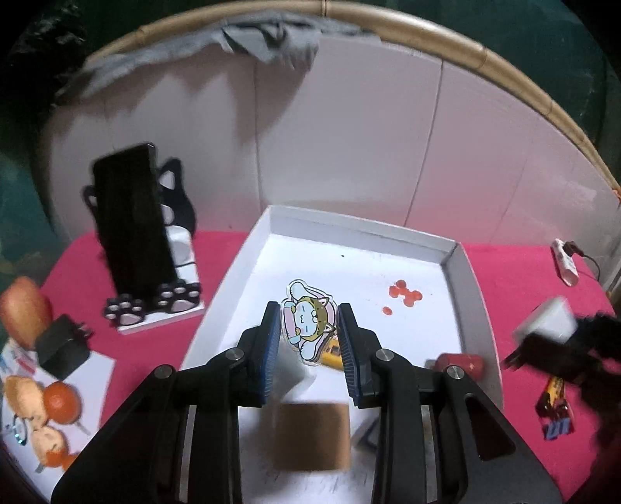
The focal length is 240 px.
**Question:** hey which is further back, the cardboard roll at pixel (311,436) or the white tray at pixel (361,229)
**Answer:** the white tray

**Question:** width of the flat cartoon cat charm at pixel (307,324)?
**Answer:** about 2.8 cm

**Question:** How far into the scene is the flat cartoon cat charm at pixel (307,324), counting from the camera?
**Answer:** about 11.2 cm

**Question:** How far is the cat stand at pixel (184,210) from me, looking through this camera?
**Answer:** about 23.3 cm

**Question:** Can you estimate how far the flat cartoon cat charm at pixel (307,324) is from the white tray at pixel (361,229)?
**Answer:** about 19.3 cm

